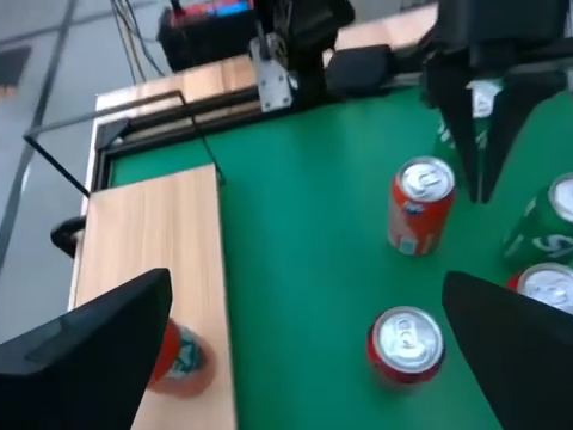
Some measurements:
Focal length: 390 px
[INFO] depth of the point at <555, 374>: 0.071 m.
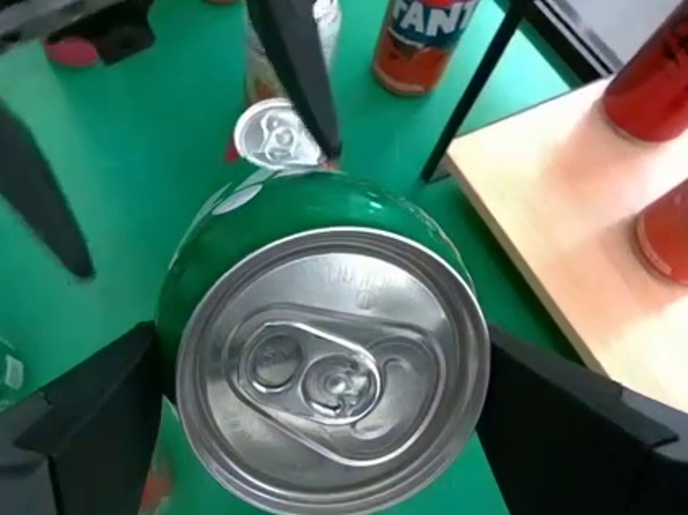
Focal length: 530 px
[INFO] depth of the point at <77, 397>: 0.067 m.
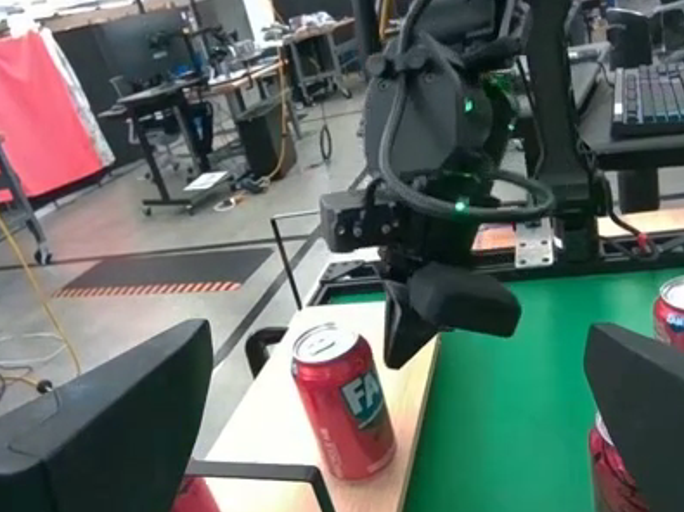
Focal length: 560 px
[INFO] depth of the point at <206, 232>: 3.926 m.
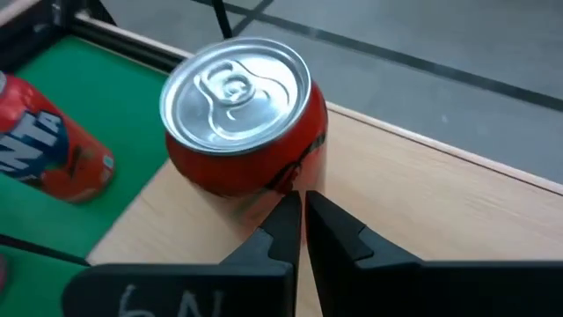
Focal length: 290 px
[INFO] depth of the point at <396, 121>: 1.239 m.
